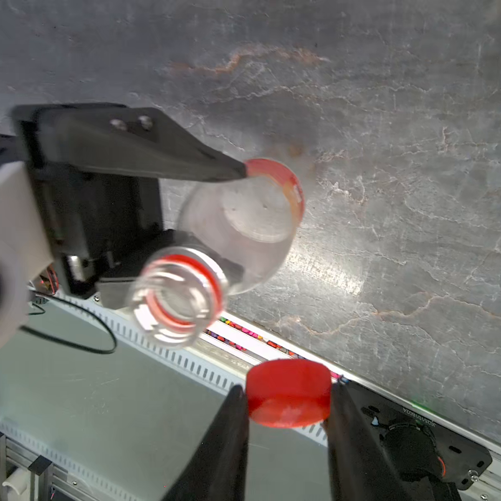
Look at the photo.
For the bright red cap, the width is three centimetres.
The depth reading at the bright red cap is nine centimetres.
